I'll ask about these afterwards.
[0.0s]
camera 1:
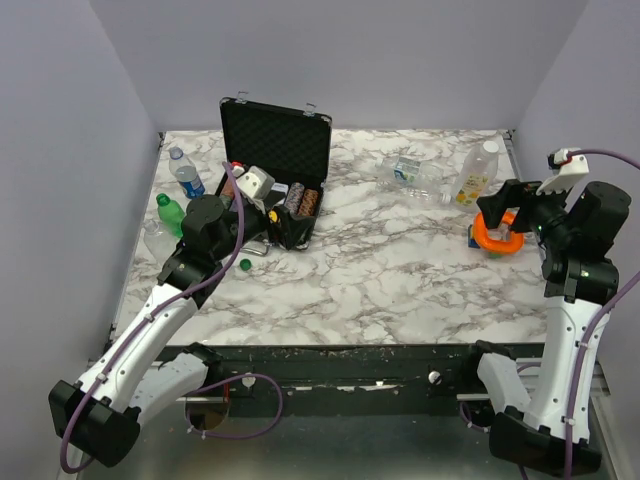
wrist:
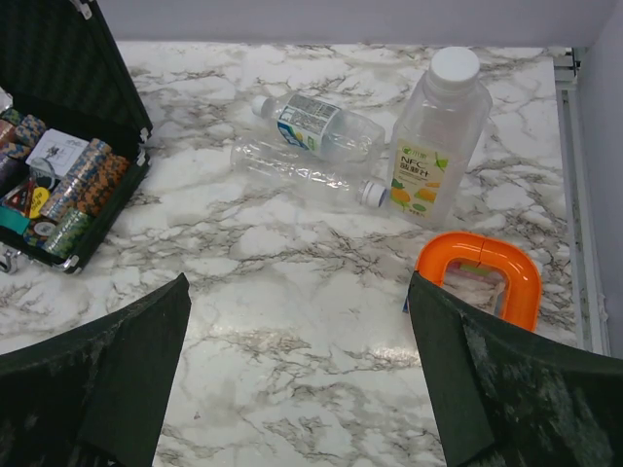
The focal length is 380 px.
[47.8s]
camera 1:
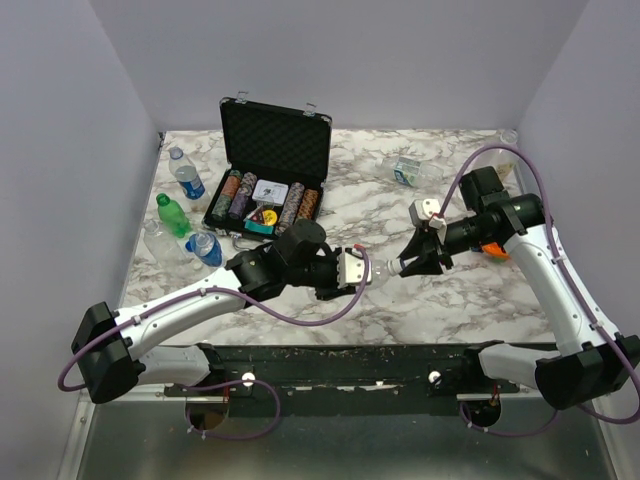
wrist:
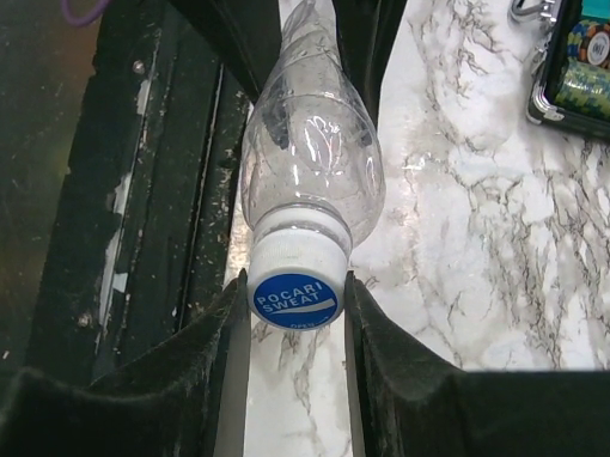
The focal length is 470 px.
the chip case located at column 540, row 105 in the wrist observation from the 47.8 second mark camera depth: 0.381 m
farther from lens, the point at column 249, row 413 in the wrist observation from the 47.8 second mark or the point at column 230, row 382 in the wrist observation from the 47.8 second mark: the point at column 249, row 413 in the wrist observation from the 47.8 second mark
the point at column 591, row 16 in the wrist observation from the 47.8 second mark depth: 0.401 m
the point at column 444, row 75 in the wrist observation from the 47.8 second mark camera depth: 0.432 m
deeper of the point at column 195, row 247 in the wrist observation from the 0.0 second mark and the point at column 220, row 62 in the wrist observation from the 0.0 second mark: the point at column 220, row 62 in the wrist observation from the 0.0 second mark
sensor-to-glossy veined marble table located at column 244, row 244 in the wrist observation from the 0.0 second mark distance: 0.521 m
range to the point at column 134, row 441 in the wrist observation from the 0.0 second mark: 0.102 m
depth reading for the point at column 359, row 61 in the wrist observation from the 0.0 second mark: 0.626 m
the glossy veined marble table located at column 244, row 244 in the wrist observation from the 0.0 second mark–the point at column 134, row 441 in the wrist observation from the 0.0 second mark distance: 0.423 m
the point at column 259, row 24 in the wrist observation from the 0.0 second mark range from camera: 0.649 m
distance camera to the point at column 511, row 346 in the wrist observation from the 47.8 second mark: 0.369 m
